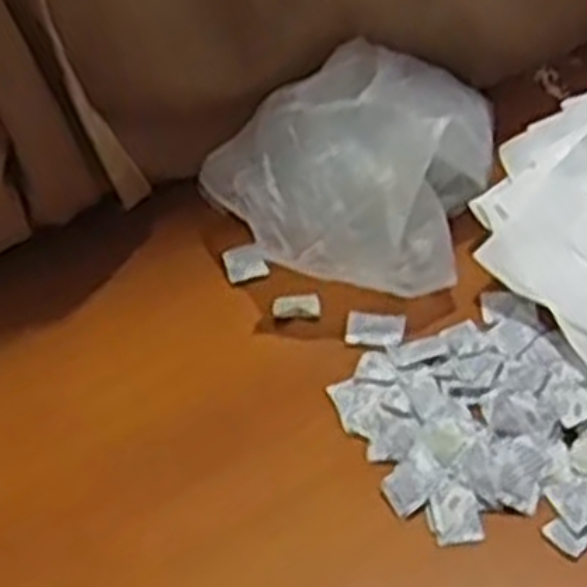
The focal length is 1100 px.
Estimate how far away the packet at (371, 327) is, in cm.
80.5
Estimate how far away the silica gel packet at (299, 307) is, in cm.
81.2
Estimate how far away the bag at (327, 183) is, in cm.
82.2
